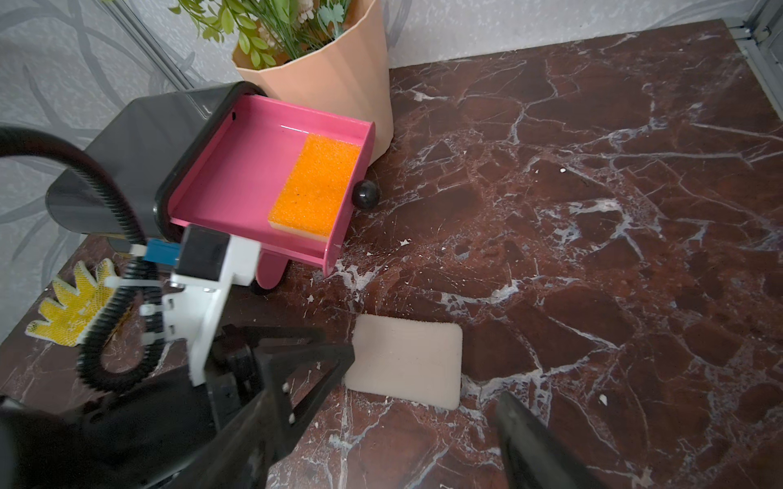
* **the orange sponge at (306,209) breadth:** 0.06 metres
